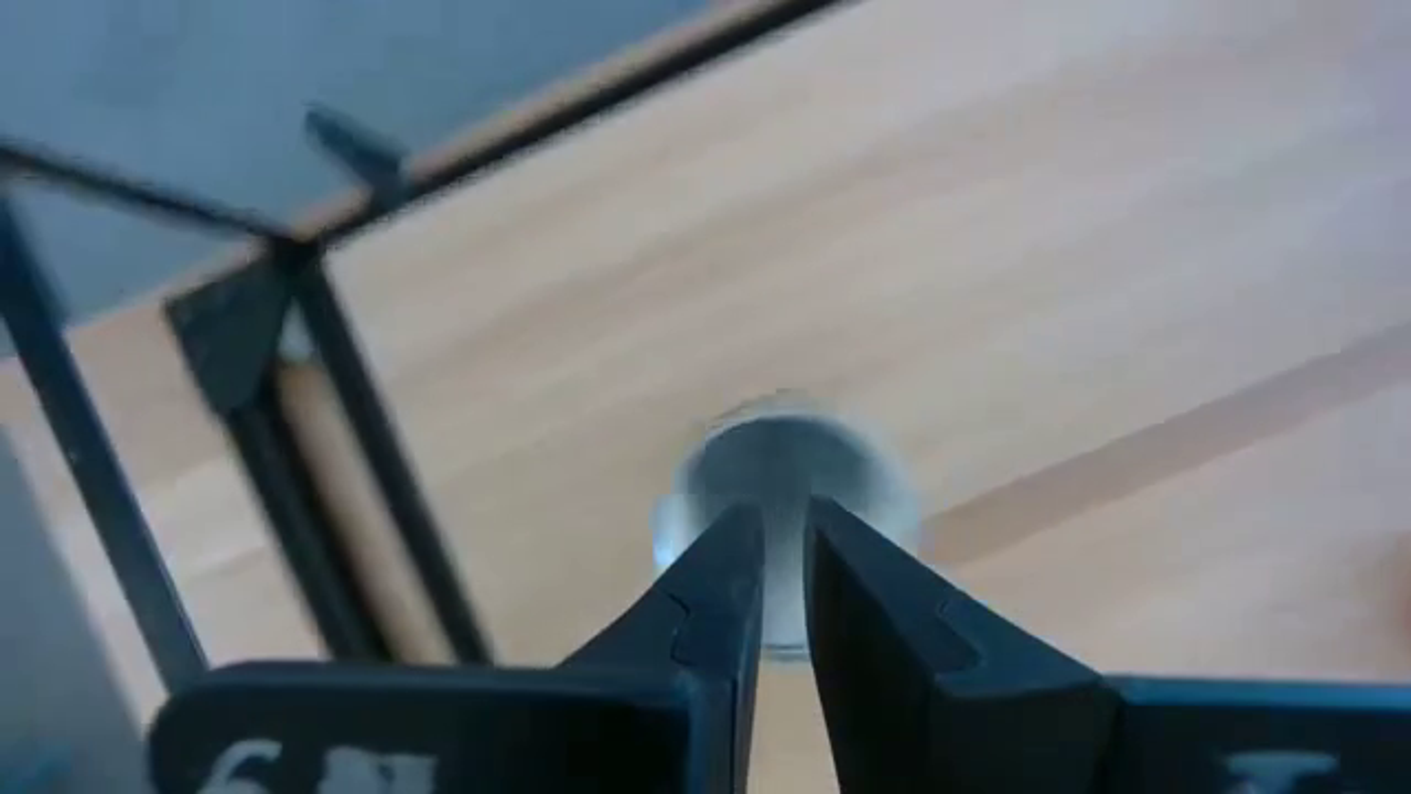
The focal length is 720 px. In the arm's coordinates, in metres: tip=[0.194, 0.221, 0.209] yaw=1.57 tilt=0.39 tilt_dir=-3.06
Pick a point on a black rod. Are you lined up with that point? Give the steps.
Black rod: pixel (51, 373)
Spot straight below the gripper: (752, 468)
Offset right in the picture: about -0.346 m
Offset up in the picture: about 0.044 m
Picture right, in the arm's axes = (cos(yaw), sin(yaw)) = (cos(1.57), sin(1.57)) = (0.001, 1.000)
Picture up, in the arm's axes = (-sin(yaw), cos(yaw)) = (-1.000, 0.001)
Move = offset right * picture right + offset up * picture up = -0.346 * (0.001, 1.000) + 0.044 * (-1.000, 0.001) = (-0.044, -0.346) m
New position = tip + move = (0.194, 0.221) + (-0.044, -0.346) = (0.150, -0.125) m
Length of the move = sqrt((-0.044)^2 + (-0.346)^2) = 0.349 m
Lined up (within 0.02 m)? 0.349 >= 0.02, so no
